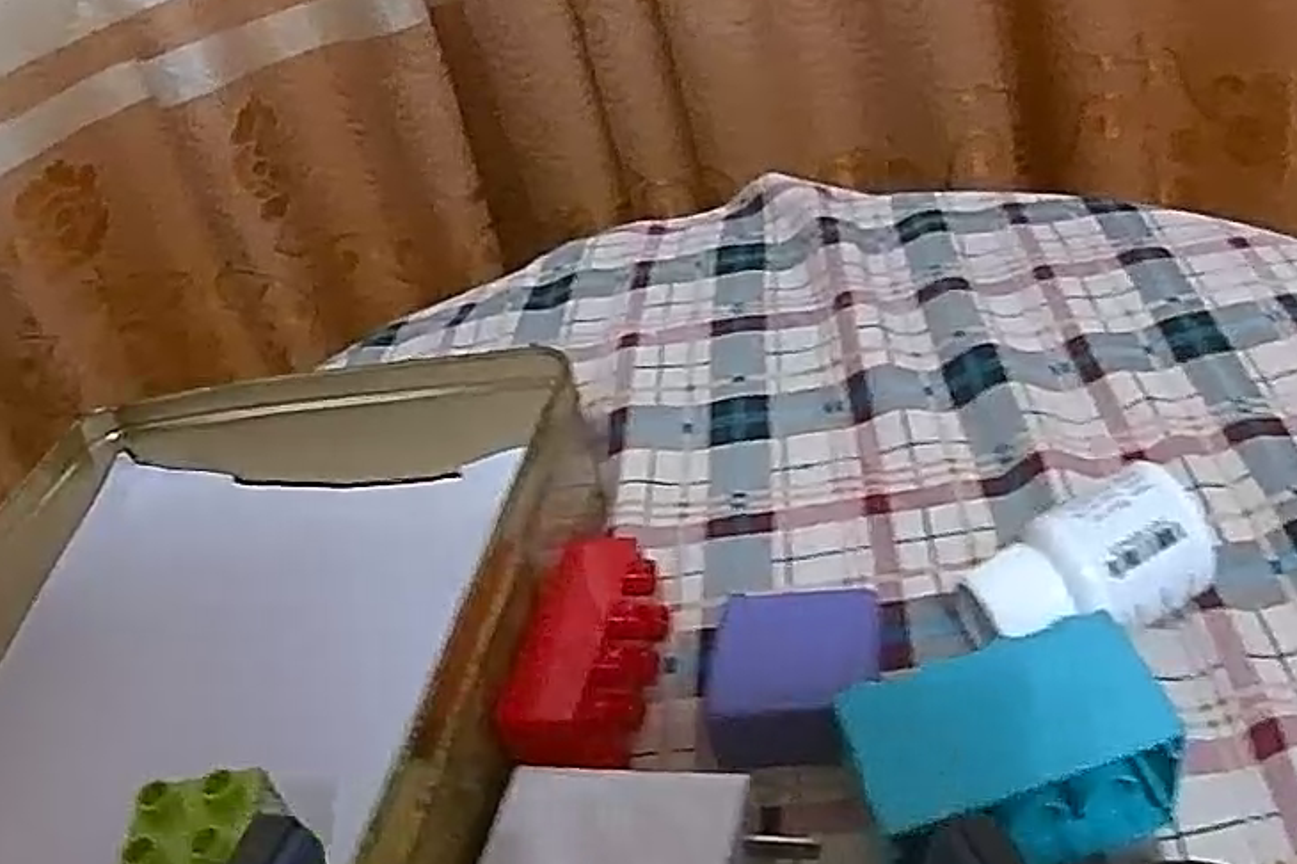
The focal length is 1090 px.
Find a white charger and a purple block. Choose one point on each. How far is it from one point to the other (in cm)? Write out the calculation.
White charger: at (619, 863), depth ≈ 21.1 cm
Purple block: at (787, 676), depth ≈ 24.2 cm
Difference in the image plane ≈ 5.1 cm
Depth difference = 24.2 - 21.1 = 3.1 cm
Straight-line distance = sqrt(difference in the image plane^2 + depth difference^2) = sqrt(5.1^2 + 3.1^2) = 6.0 cm
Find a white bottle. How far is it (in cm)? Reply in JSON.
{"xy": [1107, 560], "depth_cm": 22.4}
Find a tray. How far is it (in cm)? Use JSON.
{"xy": [432, 747], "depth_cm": 21.2}
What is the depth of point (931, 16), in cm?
52.1
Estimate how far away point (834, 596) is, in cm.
25.9
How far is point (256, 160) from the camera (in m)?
0.633
